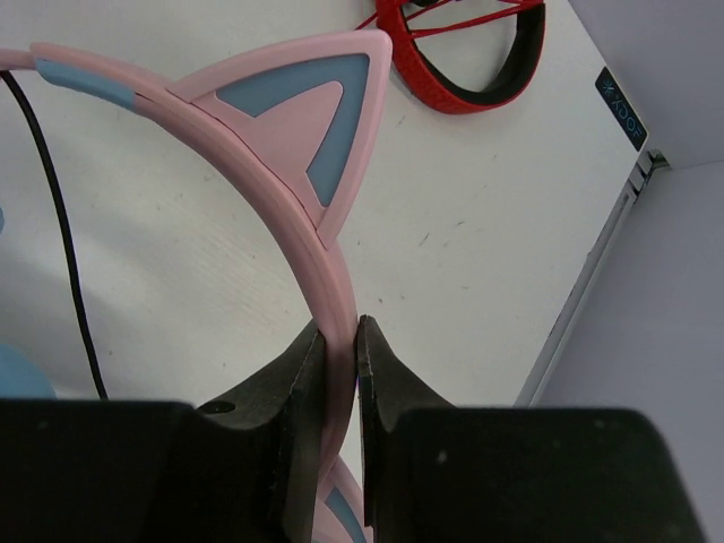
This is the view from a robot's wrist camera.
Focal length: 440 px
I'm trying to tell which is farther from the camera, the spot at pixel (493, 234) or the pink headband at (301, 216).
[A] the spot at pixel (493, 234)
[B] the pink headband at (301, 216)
A
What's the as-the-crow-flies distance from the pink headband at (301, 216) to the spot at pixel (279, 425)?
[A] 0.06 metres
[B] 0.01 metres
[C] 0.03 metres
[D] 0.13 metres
A
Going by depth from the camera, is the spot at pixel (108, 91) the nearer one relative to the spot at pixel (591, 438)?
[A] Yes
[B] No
B
